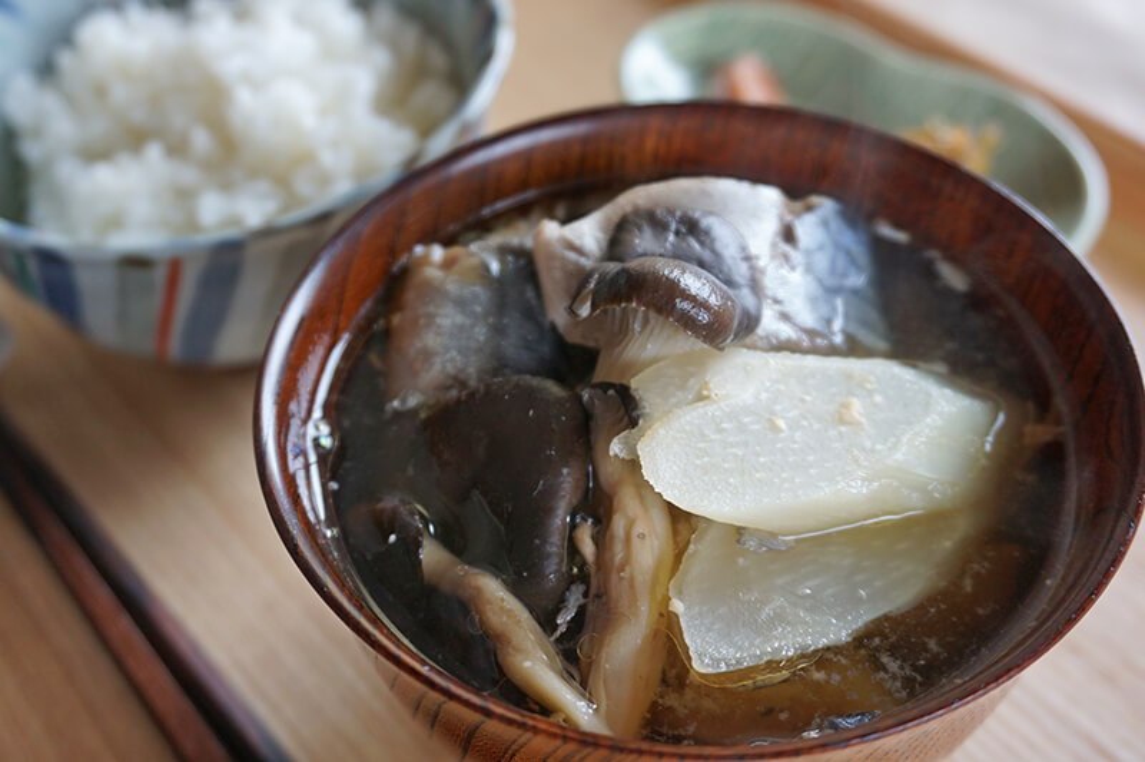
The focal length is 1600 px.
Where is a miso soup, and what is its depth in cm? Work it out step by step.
Position in the image: (697, 464)
Endpoints: (337, 436), (1069, 493)
Size in the image = sqrt((1069 - 337)**2 + (493 - 436)**2) = 734 px
Physical size ~ 9.7 cm
Depth = focal length * physical size / size in the image = 1600 * 9.7 / 734 = 21.1 cm
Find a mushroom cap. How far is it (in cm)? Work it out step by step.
Position in the image: (520, 473)
Endpoints: (494, 381), (551, 619)
Size in the image = sqrt((551 - 494)**2 + (619 - 381)**2) = 245 px
Physical size ~ 3.2 cm
Depth = focal length * physical size / size in the image = 1600 * 3.2 / 245 = 20.9 cm
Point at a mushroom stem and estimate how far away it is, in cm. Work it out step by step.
Position in the image: (624, 580)
Endpoints: (613, 391), (630, 735)
Size in the image = sqrt((630 - 613)**2 + (735 - 391)**2) = 344 px
Physical size ~ 4.4 cm
Depth = focal length * physical size / size in the image = 1600 * 4.4 / 344 = 20.5 cm
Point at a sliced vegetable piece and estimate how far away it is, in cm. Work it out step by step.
Position in the image: (813, 439)
Endpoints: (621, 441), (1002, 447)
Size in the image = sqrt((1002 - 621)**2 + (447 - 441)**2) = 381 px
Physical size ~ 5.0 cm
Depth = focal length * physical size / size in the image = 1600 * 5.0 / 381 = 21.0 cm
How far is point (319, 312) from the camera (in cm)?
22.7
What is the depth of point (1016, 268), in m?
0.23
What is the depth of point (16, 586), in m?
0.28
